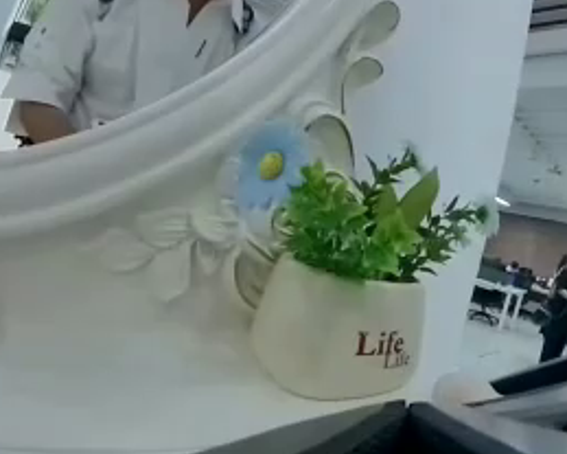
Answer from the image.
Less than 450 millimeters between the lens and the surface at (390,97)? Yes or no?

Yes

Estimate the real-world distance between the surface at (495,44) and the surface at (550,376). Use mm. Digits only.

557

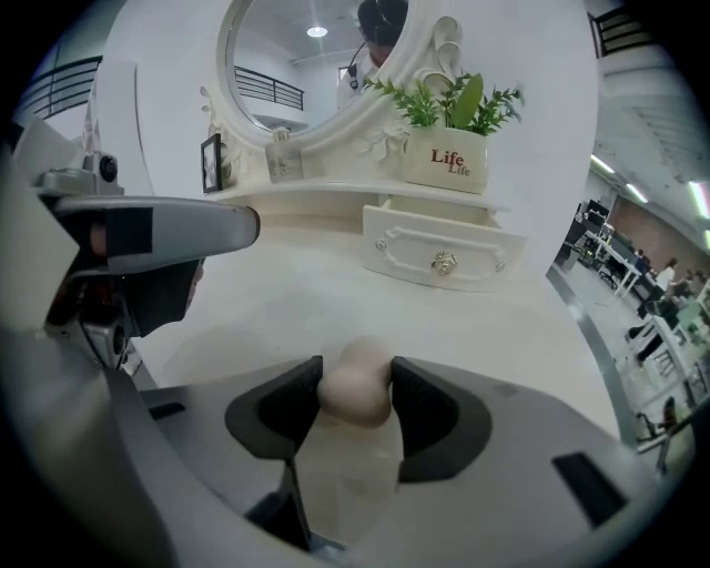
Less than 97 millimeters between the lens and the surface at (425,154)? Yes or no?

No

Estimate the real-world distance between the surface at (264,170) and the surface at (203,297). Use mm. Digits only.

340

